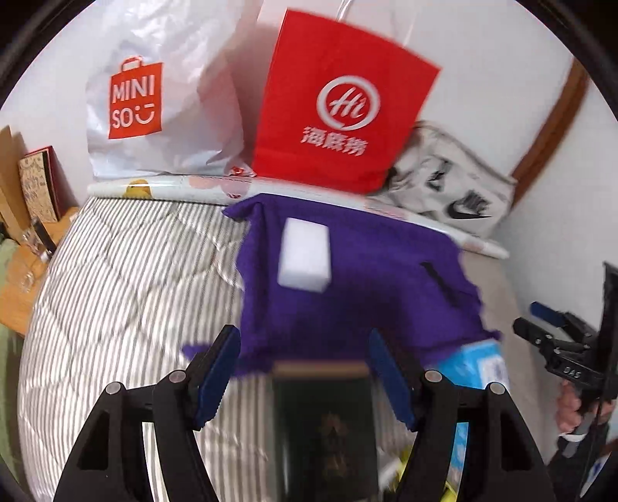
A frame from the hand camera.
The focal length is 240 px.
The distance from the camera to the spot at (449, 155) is 338 millimeters.
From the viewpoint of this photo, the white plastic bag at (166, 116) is 192 millimeters away.
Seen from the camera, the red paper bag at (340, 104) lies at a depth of 266 millimeters.
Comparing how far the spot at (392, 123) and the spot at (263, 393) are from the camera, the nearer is the spot at (263, 393).
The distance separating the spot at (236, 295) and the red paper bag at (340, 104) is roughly 280 millimeters.
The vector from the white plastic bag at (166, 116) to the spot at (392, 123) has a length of 305 millimeters.
